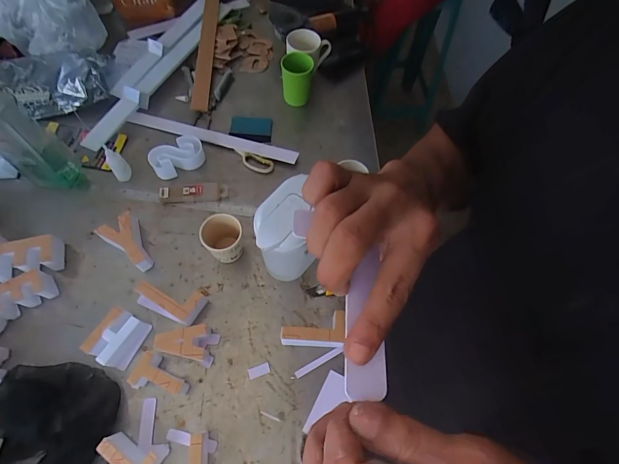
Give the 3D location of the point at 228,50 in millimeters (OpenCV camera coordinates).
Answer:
(-224, -501, 940)

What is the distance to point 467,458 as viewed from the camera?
0.519 ft

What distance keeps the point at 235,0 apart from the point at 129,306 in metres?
0.95

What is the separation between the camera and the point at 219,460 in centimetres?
53.6

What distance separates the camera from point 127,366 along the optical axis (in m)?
0.59

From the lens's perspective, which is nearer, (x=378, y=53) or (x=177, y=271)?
(x=177, y=271)

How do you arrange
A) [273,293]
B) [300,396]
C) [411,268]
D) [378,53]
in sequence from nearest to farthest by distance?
1. [411,268]
2. [300,396]
3. [273,293]
4. [378,53]

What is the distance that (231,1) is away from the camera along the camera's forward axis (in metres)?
1.05

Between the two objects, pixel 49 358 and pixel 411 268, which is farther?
pixel 49 358

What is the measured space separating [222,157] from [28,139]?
14.21 inches

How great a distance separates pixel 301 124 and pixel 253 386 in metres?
0.60

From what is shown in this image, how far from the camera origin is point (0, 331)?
0.60m

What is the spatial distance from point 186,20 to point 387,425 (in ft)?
3.56

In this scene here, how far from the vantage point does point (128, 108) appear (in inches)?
32.84

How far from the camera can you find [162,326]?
635 millimetres

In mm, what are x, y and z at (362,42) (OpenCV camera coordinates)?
(156, -559, 1006)

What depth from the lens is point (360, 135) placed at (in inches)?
33.63

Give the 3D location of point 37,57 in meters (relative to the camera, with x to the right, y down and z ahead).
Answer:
(-0.703, -0.450, 0.880)

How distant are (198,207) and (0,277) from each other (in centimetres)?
37.2

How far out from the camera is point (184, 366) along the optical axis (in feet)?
1.97

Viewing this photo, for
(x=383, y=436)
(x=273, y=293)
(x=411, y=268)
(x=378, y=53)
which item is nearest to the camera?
(x=383, y=436)

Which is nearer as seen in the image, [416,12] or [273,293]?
[273,293]

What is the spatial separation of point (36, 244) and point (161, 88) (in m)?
0.48
